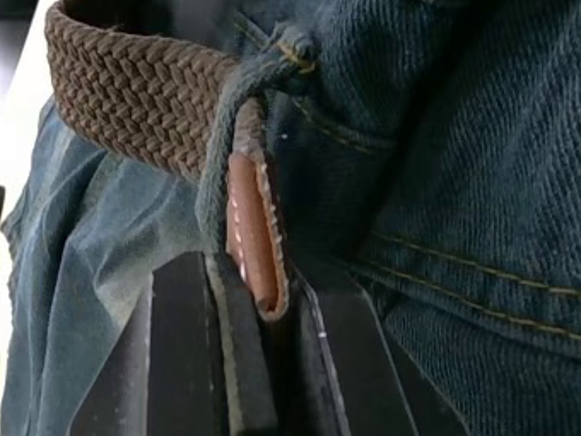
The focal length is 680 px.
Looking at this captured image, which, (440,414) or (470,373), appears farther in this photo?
(470,373)

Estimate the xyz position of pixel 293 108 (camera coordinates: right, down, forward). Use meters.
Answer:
(0.000, -0.018, 0.111)

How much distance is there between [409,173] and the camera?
11.6 cm

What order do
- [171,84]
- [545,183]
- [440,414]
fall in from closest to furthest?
[440,414]
[545,183]
[171,84]

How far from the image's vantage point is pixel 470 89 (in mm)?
108

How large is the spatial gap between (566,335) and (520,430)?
0.58 inches

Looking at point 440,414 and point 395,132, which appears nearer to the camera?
point 440,414

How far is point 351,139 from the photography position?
0.11 metres

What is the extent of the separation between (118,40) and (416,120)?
61 mm

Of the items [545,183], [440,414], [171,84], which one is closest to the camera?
[440,414]

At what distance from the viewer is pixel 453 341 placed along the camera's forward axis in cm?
10.7

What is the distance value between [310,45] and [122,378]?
0.06 metres

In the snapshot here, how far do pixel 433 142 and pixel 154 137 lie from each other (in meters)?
0.06

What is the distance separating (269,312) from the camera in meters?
0.08

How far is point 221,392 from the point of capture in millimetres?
63

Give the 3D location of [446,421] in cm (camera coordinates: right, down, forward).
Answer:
(1.5, 1.9, 6.5)

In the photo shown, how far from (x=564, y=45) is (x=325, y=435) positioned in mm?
65

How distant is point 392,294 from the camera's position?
0.12 meters

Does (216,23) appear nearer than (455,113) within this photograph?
No

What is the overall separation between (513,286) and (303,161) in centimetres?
3.9

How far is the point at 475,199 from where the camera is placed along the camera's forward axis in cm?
10.6

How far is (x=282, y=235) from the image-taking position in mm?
85

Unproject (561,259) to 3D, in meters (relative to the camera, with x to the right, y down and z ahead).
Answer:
(0.035, 0.006, 0.093)
